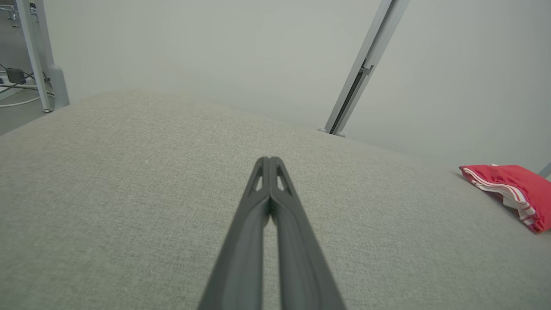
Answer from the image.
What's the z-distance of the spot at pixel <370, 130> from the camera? 84.7 cm
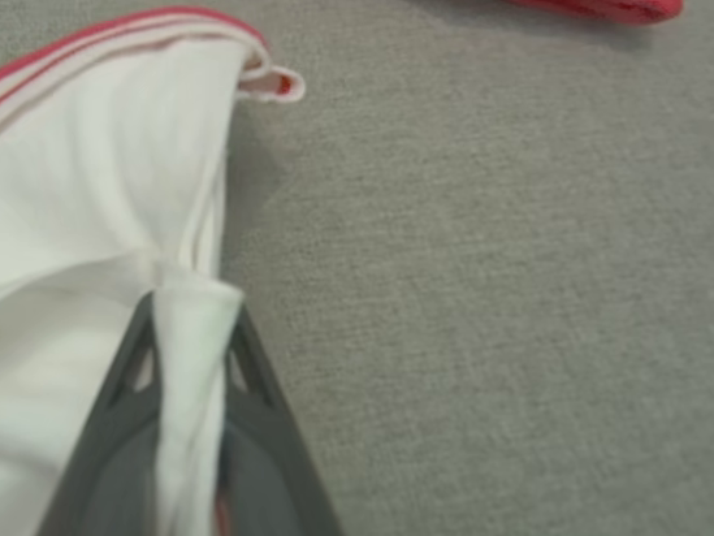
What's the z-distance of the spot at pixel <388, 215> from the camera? 17.6 cm
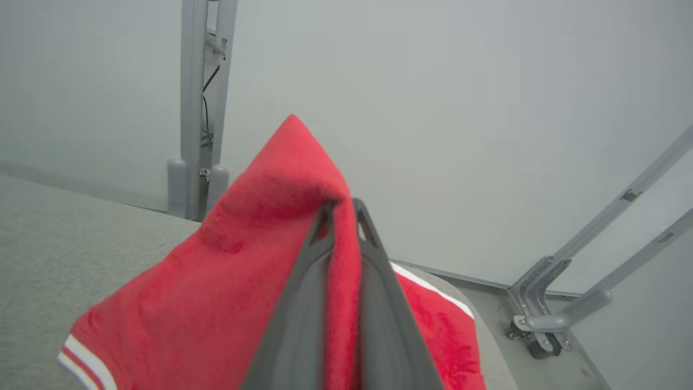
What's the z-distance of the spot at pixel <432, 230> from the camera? 73.5 cm
